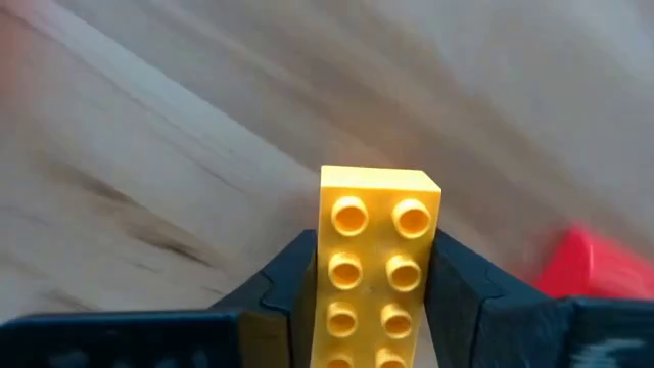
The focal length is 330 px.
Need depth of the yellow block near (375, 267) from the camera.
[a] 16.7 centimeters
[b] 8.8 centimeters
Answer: [b]
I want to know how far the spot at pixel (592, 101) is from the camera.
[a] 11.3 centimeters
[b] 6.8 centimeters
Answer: [a]
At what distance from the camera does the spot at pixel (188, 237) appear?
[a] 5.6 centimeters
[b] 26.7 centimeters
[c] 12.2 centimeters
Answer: [c]
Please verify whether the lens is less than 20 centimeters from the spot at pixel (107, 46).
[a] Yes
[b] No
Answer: [a]
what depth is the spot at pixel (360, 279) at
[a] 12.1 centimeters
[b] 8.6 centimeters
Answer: [b]
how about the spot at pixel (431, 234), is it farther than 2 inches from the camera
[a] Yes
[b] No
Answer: [a]
